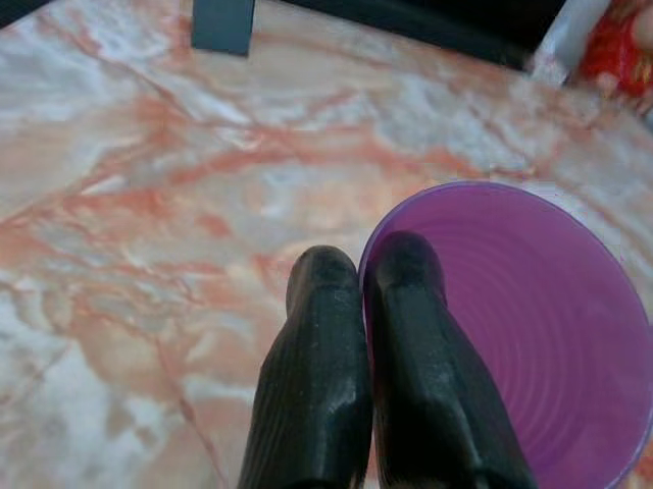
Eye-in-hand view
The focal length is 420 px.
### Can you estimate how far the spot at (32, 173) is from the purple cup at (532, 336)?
12.7 inches

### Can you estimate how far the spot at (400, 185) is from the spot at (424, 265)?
12.0 inches

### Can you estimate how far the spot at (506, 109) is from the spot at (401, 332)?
24.4 inches

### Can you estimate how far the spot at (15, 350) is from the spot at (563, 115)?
28.8 inches

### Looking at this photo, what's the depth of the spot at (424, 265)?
3.5 inches

